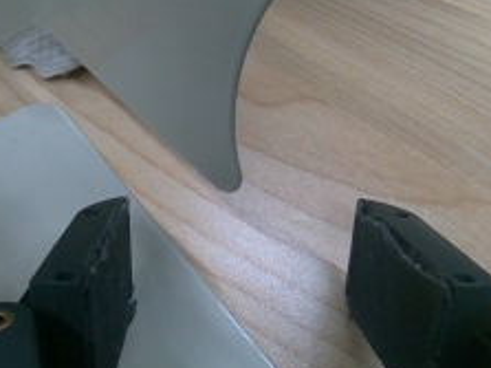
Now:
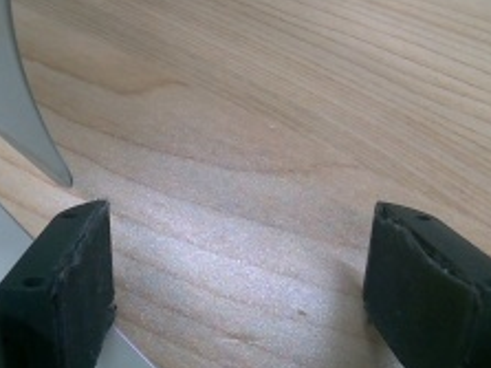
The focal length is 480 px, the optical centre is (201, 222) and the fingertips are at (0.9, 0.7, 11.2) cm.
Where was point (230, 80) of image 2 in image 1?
[369, 102]
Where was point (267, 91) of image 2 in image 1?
[408, 117]
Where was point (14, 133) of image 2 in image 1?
[161, 129]
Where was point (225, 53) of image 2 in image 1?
[366, 75]
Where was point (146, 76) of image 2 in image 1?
[284, 90]
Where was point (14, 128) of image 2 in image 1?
[161, 124]
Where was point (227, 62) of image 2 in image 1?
[368, 84]
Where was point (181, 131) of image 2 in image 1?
[319, 149]
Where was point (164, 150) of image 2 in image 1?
[304, 168]
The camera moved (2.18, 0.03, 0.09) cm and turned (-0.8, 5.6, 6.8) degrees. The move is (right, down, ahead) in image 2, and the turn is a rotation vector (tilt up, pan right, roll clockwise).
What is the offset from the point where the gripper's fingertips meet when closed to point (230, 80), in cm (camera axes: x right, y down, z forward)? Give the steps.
Same point in image 1: (369, 102)
Lens distortion: small
Corrected for the turn = (369, 102) rotated by (0.8, -5.6, -6.8) degrees = (303, 82)
Parallax in x = 303 - 230 = 73 px
Pixels from centre = 303 - 201 = 102 px
Depth = (focal length * move right - pixels from centre * move ahead) / parallax = (480 * 2.18 - 102 * 0.09) / 73 = (1046.4 - 9.18) / 73 = 1037.22 / 73 = 14.2 cm
Right of the camera = (x - centre x) * depth / focal length = (230 - 201) * 14.2 / 480 = 0.9 cm
Down from the camera = (y - centre y) * depth / focal length = (80 - 222) * 14.2 / 480 = -4.2 cm
Offset = (right, down, depth) - fingertips = (0.9, -4.2, 14.2) - (0.9, 0.7, 11.2) = (0.0, -4.9, 3.0) cm
Between the fingers? no
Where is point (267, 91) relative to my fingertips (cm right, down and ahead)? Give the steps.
Same point in image 1: (408, 117)
Lens distortion: small
Corrected for the turn = (408, 117) rotated by (0.8, -5.6, -6.8) degrees = (342, 93)
Parallax in x = 342 - 267 = 75 px
Pixels from centre = 342 - 201 = 141 px
Depth = (focal length * move right - pixels from centre * move ahead) / parallax = (480 * 2.18 - 141 * 0.09) / 75 = (1046.4 - 12.69) / 75 = 1033.71 / 75 = 13.8 cm
Right of the camera = (x - centre x) * depth / focal length = (267 - 201) * 13.8 / 480 = 1.9 cm
Down from the camera = (y - centre y) * depth / focal length = (91 - 222) * 13.8 / 480 = -3.8 cm
Offset = (right, down, depth) - fingertips = (1.9, -3.8, 13.8) - (0.9, 0.7, 11.2) = (1.0, -4.5, 2.6) cm
Between the fingers? no
